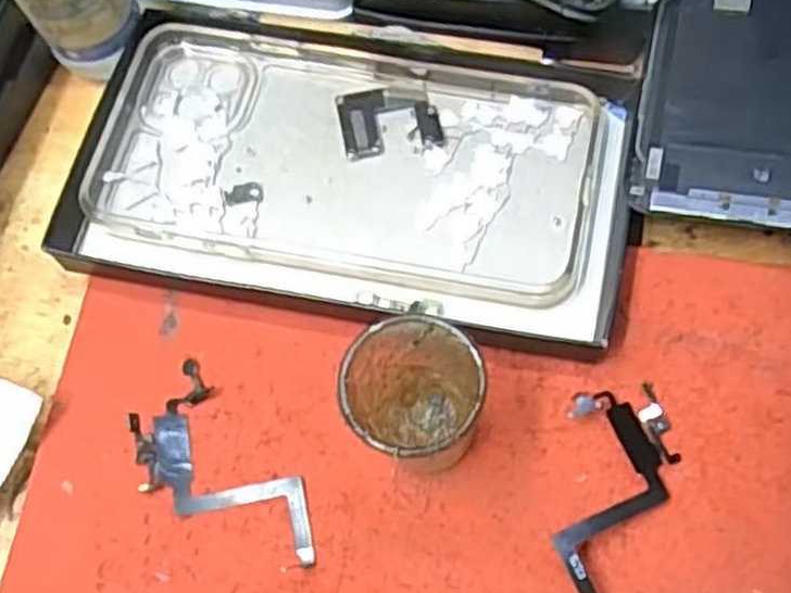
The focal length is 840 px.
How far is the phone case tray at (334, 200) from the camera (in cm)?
27.2
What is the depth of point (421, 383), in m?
0.215
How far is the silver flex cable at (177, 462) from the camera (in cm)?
24.9
